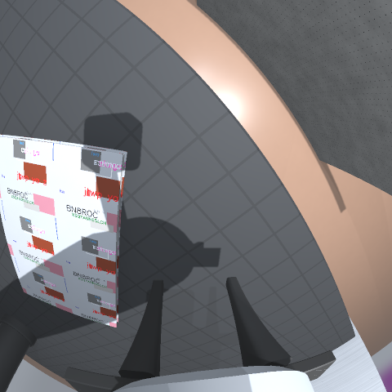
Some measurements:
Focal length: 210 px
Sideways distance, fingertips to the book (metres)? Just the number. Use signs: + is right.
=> -0.108
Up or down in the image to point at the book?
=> up
